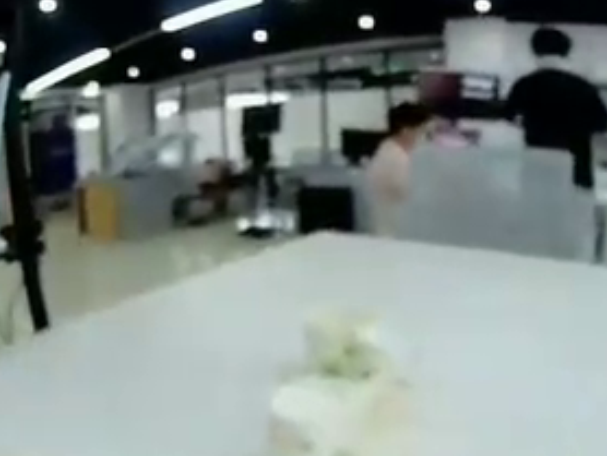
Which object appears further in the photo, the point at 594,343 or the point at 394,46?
the point at 394,46

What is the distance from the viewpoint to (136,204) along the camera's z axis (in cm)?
529.3

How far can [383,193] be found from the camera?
7.861 feet

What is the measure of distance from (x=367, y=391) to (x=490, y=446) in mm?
123

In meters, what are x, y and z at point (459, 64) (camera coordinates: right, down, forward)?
(1.788, -1.918, 4.910)

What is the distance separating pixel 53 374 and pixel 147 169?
5.47m

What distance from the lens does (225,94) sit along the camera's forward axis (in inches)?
232.98

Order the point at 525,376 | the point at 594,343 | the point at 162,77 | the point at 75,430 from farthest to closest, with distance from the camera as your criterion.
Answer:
1. the point at 162,77
2. the point at 594,343
3. the point at 525,376
4. the point at 75,430

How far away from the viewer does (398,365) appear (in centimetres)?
38.5

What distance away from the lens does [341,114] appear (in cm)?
596.1

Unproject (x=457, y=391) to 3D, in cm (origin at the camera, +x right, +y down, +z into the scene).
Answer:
(16.4, 16.9, 44.8)

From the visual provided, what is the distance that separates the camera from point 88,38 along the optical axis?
4.99 metres

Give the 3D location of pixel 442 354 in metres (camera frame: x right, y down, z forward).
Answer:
(0.172, 0.153, 0.538)

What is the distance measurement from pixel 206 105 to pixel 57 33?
2170mm

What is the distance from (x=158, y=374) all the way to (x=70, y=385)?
108mm

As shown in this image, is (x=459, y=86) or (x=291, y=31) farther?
(x=291, y=31)

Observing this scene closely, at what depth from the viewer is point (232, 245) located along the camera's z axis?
15.399ft

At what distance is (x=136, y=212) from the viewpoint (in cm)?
528.6

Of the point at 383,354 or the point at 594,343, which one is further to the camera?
the point at 594,343

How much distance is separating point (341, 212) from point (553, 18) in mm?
3283

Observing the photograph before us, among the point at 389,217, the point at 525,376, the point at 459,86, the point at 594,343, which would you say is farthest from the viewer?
the point at 459,86

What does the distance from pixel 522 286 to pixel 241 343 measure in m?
0.53

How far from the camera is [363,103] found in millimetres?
5862
